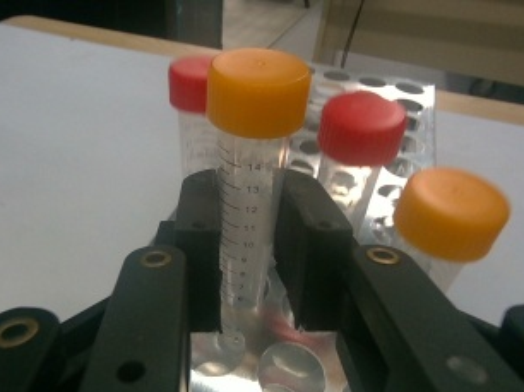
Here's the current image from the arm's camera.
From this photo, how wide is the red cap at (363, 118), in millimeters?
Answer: Looks like 20 millimeters.
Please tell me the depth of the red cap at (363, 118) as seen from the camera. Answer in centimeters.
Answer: I'd estimate 9.1 centimeters.
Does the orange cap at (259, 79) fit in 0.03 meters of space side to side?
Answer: Yes
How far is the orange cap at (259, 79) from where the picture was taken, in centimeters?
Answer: Approximately 6.1 centimeters.
